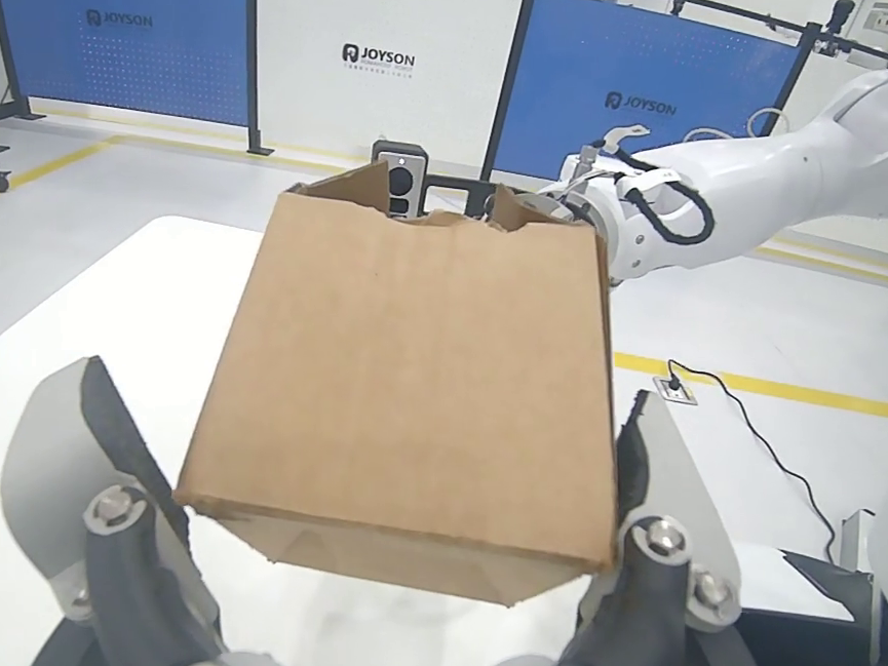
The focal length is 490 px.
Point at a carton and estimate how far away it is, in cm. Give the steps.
Position in the image: (418, 379)
Opposite edges: (212, 379), (612, 422)
Apparent span = √((612 − 212)² + (422 − 379)²) = 402 px
Physical span ≈ 8.3 cm
Depth = focal length × physical span ÷ apparent span = 490 × 8.3 ÷ 402 = 10.1 cm
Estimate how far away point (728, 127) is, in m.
2.620
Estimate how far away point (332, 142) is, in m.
2.946
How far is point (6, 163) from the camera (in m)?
2.321
